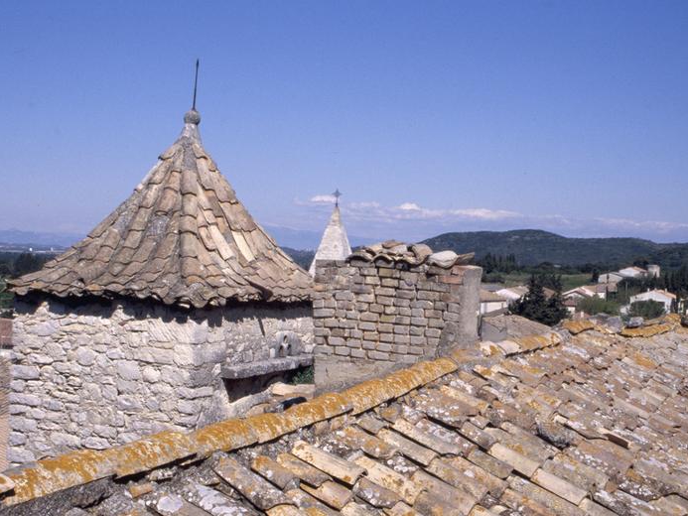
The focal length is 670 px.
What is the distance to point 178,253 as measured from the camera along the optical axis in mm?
6323

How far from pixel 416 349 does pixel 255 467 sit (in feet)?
10.8

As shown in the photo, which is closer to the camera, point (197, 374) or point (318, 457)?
point (318, 457)

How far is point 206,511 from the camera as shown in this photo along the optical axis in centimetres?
252

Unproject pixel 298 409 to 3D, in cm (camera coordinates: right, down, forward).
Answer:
(-24, 79, 349)

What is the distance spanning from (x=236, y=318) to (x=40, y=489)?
4222 millimetres

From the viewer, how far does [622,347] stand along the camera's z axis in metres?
7.35

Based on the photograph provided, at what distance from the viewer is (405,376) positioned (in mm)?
4360

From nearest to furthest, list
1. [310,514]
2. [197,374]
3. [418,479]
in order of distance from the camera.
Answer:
[310,514] → [418,479] → [197,374]

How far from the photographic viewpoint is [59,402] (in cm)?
643

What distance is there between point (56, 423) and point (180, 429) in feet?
4.77

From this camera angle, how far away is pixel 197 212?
22.1ft

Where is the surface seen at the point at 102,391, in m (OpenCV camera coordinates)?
(-2.27, 1.26, 6.24)

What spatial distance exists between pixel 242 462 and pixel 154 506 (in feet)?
1.74

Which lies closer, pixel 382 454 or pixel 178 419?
pixel 382 454

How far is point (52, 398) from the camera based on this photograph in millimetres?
6471

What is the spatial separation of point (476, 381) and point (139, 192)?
4.14m

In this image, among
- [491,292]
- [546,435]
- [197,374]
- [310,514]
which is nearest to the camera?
[310,514]

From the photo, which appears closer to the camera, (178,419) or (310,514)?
(310,514)

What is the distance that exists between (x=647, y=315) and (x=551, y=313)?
613cm

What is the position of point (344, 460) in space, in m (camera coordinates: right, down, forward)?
(0.00, 0.97, 3.20)

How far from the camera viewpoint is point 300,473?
2.98 meters

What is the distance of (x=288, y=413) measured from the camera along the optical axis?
340cm
